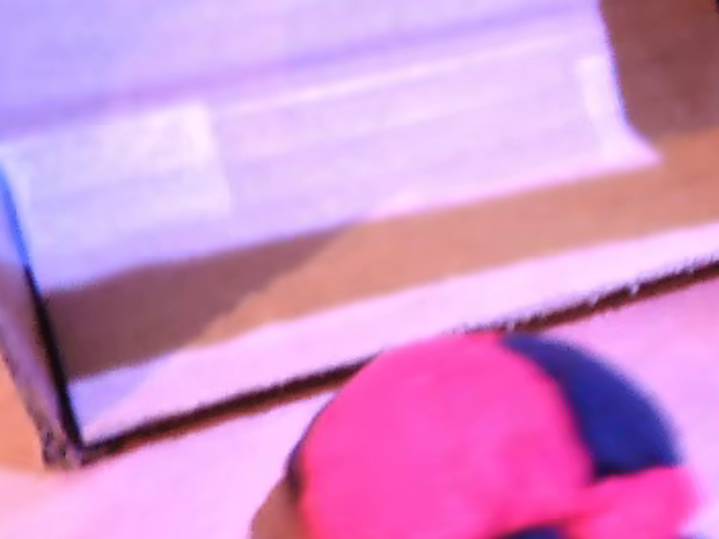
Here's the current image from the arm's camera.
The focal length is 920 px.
Question: Can you measure the cardboard dice tower seen at (306, 109) to the spot at (138, 415) (inches)?
Answer: Just about 2.3 inches.

Question: The cardboard dice tower seen at (306, 109) — depth (inches)?
Answer: The cardboard dice tower seen at (306, 109) sits about 6.3 inches away.

Question: What's the distance to the spot at (138, 415) from the camera position (inches)?
Answer: Estimated at 6.1 inches.

Question: How far is the spot at (558, 242) away from the spot at (244, 171) (inches)?
Answer: ~2.3 inches

